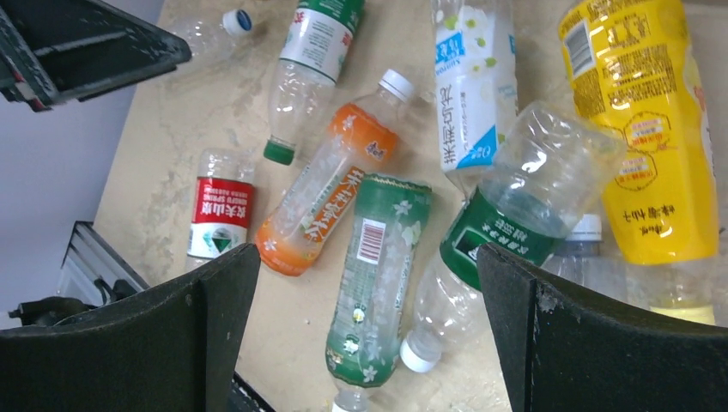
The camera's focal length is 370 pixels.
Operator: Am I closer to the green bottle at (382,215) or to the yellow bottle at (648,112)? Answer in a sentence.
Robot: That's the green bottle.
